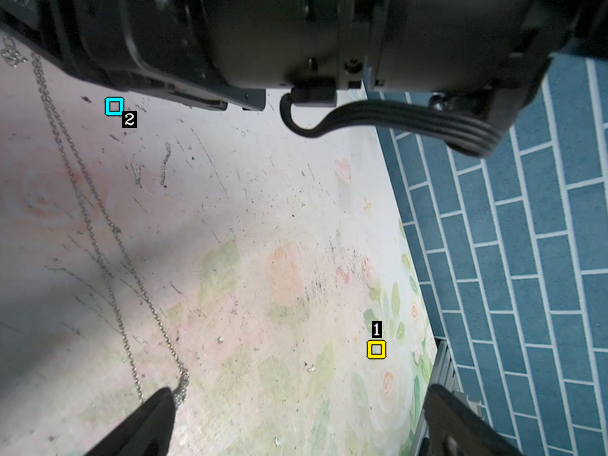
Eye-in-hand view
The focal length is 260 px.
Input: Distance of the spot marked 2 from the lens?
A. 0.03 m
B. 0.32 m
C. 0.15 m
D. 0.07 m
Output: C. 0.15 m
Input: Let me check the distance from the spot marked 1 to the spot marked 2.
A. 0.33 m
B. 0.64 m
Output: A. 0.33 m
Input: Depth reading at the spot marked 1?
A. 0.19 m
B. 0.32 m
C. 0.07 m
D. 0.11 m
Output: B. 0.32 m
